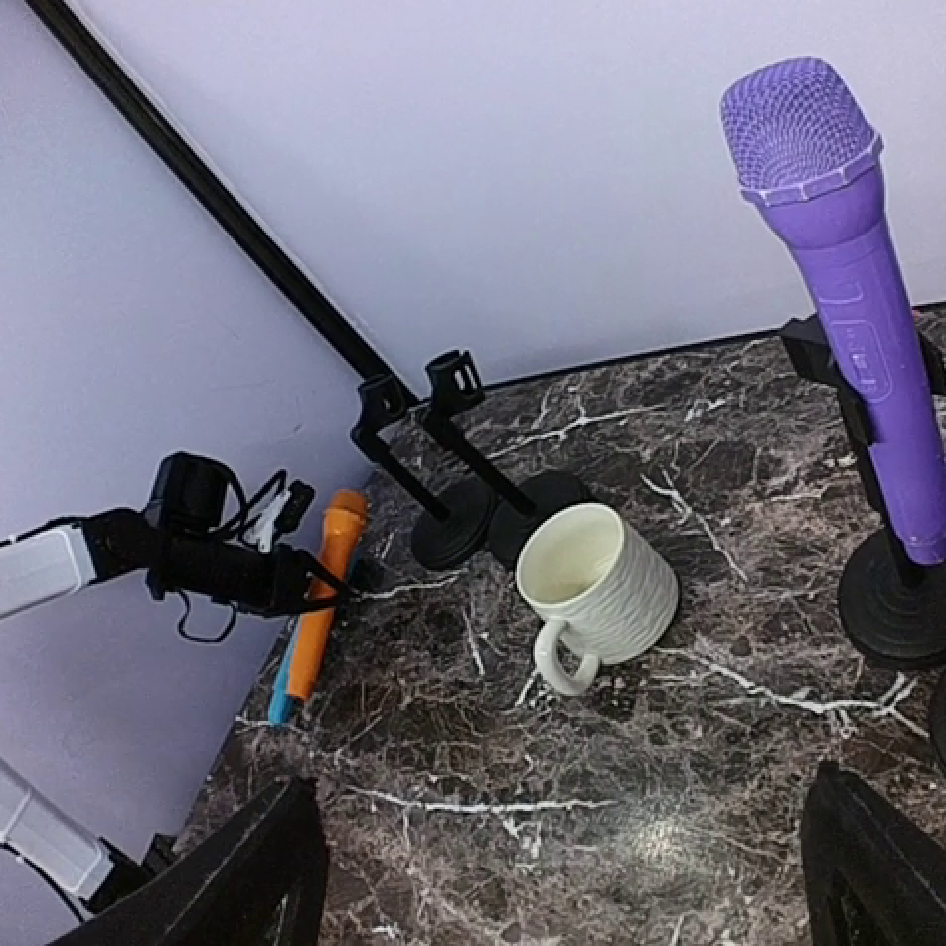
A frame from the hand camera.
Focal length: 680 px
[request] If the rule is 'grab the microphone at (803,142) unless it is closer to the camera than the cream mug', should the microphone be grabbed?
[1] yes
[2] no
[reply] 2
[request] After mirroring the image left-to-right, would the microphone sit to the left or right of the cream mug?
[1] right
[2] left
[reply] 2
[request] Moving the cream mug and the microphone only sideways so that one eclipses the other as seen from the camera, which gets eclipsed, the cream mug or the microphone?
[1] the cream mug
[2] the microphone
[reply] 1
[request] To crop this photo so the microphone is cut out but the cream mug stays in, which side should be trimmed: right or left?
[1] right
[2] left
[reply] 1
